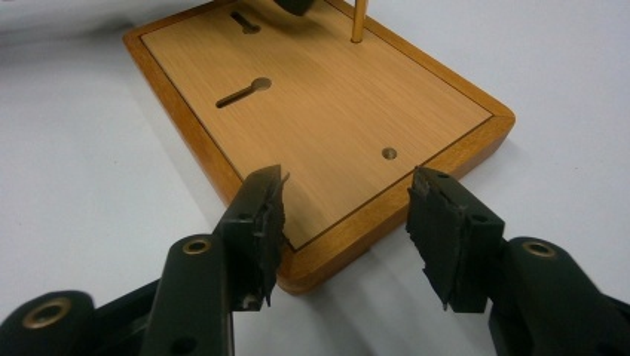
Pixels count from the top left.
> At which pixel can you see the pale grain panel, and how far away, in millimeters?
column 327, row 104, 143 millimetres
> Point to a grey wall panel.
No grey wall panel in this image.
